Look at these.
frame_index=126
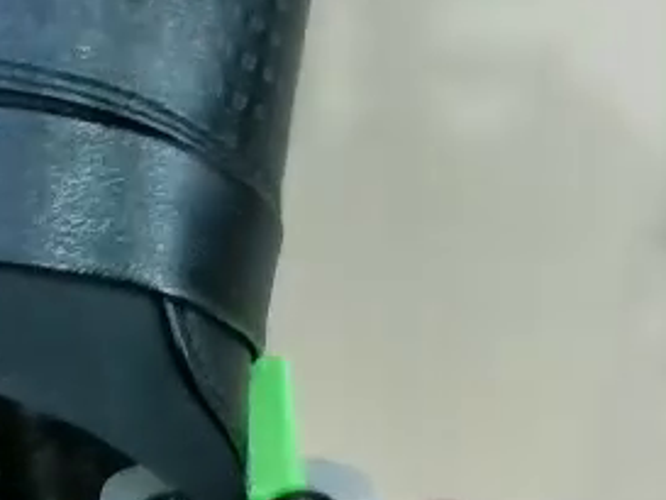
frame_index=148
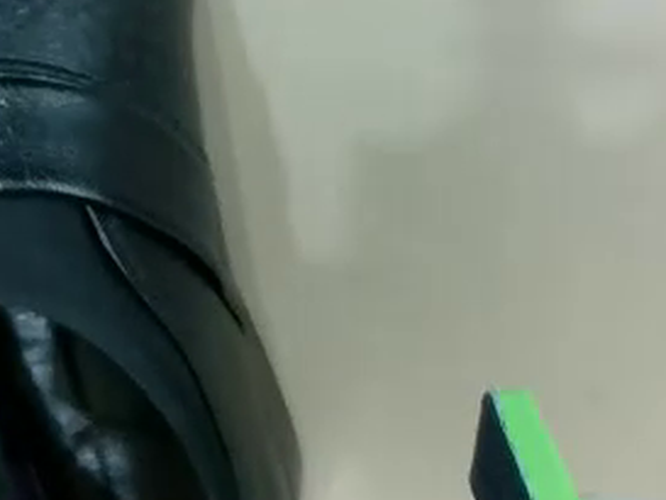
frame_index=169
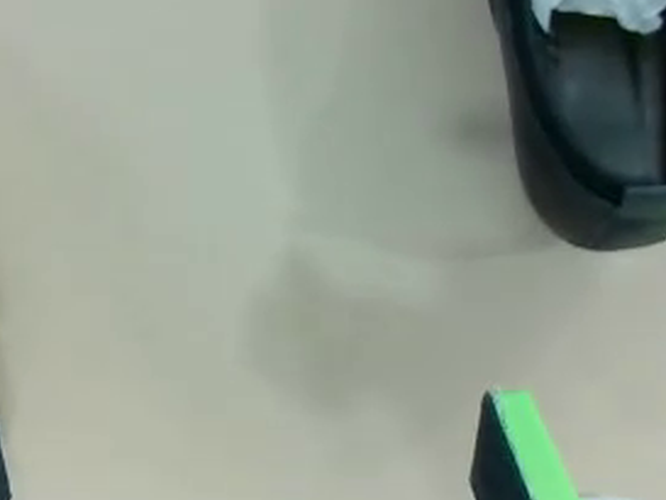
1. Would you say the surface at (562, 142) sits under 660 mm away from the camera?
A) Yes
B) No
A) Yes
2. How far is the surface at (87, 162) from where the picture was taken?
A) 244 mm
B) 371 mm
B) 371 mm
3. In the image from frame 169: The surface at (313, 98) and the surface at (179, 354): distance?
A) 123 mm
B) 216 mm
A) 123 mm
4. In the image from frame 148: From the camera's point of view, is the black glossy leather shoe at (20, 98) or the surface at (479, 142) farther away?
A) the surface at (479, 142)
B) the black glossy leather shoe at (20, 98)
A) the surface at (479, 142)
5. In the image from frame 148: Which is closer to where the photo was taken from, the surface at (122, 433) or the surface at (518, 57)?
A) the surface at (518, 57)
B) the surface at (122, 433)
B) the surface at (122, 433)
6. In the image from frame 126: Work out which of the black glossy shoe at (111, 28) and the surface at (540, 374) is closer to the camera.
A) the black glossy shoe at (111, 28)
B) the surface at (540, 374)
A) the black glossy shoe at (111, 28)
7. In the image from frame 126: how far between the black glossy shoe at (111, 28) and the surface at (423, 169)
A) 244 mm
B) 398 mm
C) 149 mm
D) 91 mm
C) 149 mm
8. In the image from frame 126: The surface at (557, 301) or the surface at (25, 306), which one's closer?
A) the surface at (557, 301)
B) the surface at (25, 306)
B) the surface at (25, 306)
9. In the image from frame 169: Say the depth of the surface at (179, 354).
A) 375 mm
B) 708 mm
A) 375 mm
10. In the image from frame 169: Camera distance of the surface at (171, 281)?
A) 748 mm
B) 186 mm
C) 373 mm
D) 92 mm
C) 373 mm
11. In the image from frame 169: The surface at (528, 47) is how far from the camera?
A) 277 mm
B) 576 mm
A) 277 mm
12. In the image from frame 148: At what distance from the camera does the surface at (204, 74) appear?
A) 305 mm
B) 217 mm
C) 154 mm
B) 217 mm
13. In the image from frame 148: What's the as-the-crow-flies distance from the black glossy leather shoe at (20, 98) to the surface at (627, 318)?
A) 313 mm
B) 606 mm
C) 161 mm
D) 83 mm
C) 161 mm
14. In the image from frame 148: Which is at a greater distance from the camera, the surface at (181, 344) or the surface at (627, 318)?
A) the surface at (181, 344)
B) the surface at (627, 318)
B) the surface at (627, 318)
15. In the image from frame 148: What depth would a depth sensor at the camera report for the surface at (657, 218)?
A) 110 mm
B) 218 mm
B) 218 mm
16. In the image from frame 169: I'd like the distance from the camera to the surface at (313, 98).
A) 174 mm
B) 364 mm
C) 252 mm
B) 364 mm
